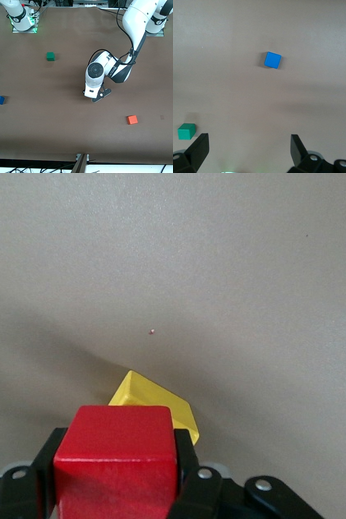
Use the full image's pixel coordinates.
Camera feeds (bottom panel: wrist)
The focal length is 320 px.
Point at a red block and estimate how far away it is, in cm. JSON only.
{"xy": [112, 461], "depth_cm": 12.3}
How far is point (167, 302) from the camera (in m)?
0.215
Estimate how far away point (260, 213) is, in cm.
20.6
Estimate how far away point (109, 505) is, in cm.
12.7
